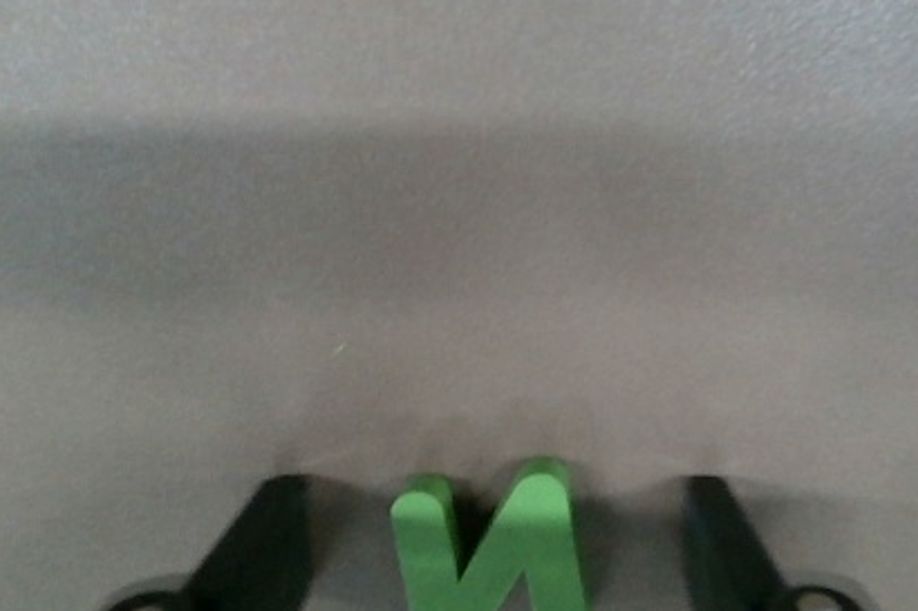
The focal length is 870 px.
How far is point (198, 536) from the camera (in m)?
0.154
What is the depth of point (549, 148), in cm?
14.4
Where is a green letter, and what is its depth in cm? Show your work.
Position in the image: (455, 596)
Edges: (403, 578), (576, 552)
Size in the image = sqrt((576 - 403)^2 + (578 - 552)^2) = 175 px
Real size: about 2.9 cm
Depth = focal length * real size / size in the image = 870 * 2.9 / 175 = 14.4 cm
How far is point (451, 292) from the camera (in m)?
0.147
